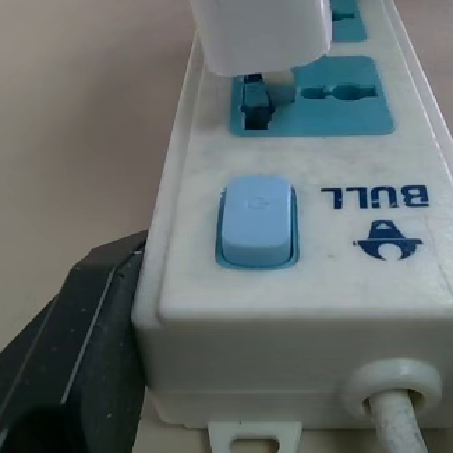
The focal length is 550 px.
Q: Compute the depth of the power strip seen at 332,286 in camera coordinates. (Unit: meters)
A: 0.081 m.
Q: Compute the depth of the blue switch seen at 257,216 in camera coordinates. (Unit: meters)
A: 0.088 m.
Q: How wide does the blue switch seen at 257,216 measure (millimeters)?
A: 12 mm.
